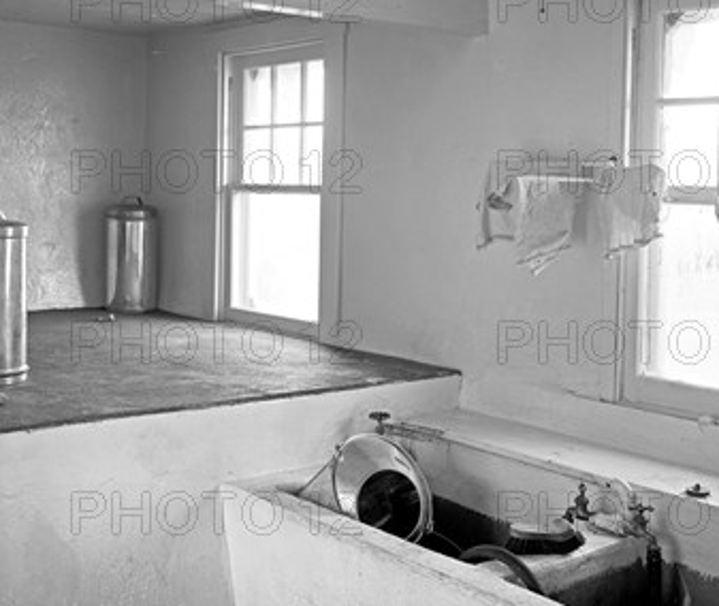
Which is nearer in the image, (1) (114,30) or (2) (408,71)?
(2) (408,71)

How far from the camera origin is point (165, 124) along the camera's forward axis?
18.5ft

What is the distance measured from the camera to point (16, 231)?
3.58 meters

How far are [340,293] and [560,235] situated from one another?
1268 mm

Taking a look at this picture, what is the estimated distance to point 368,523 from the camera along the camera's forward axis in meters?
3.34

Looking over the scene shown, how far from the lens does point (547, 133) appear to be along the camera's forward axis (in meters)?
3.82

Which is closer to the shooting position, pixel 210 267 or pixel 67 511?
pixel 67 511

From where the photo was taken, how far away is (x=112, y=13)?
5.06 meters

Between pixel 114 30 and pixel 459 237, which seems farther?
pixel 114 30

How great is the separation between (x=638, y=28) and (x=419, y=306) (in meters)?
1.27

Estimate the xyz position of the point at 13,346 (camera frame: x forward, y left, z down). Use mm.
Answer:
(3632, 1095, 138)

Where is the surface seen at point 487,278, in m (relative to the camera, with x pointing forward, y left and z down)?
(4.07, -0.44, -0.08)

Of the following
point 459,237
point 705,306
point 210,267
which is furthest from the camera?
point 210,267

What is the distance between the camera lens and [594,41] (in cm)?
367

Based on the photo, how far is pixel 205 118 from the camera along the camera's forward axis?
5.35 metres

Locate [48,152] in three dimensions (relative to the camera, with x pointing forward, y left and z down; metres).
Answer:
(5.47, 1.48, -0.71)

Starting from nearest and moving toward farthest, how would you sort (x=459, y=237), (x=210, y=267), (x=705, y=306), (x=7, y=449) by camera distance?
(x=7, y=449) < (x=705, y=306) < (x=459, y=237) < (x=210, y=267)

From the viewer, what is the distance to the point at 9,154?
5334mm

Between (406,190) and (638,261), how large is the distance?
1046 mm

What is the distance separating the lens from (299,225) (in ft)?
16.3

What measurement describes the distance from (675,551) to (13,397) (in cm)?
190

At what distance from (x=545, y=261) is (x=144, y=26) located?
264 centimetres

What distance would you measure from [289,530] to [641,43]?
5.82 ft
